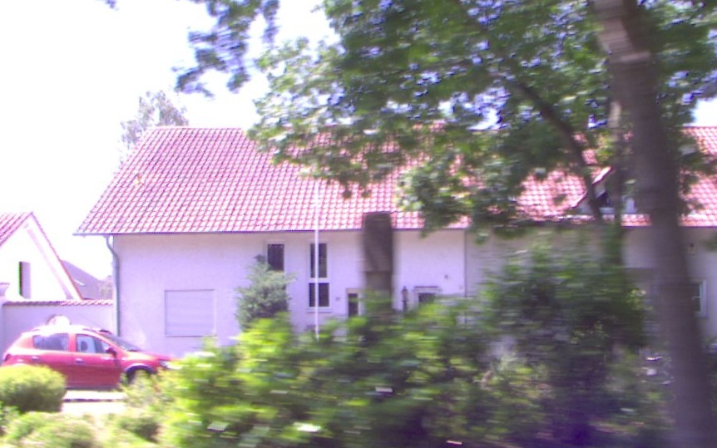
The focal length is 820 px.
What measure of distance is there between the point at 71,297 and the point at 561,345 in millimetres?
24148

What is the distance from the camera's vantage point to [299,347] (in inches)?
283

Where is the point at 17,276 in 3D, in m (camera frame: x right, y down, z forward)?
(-10.31, 1.56, 25.32)

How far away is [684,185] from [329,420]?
9.27 ft

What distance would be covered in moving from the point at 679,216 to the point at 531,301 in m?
3.51

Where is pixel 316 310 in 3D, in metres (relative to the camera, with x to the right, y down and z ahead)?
(-1.21, 2.42, 23.77)

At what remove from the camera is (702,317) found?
15.0 feet

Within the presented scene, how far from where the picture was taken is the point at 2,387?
12005 mm

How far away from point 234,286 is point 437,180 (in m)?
12.1

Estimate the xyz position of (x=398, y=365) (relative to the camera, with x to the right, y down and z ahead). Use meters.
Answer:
(0.32, 1.07, 6.39)

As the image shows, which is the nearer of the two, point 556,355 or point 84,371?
point 556,355

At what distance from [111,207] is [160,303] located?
3302 mm

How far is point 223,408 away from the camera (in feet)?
19.2

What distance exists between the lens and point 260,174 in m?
26.8

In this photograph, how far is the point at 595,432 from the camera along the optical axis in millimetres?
8413

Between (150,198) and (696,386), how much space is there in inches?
895

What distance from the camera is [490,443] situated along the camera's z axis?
25.8ft

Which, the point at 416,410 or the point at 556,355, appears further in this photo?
the point at 556,355

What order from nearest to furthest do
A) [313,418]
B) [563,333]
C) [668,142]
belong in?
[668,142], [313,418], [563,333]

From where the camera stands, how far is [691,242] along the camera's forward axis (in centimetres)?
467

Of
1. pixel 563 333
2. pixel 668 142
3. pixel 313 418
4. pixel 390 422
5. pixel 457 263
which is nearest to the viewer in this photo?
pixel 668 142

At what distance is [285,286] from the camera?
2289cm

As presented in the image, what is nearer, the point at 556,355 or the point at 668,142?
the point at 668,142
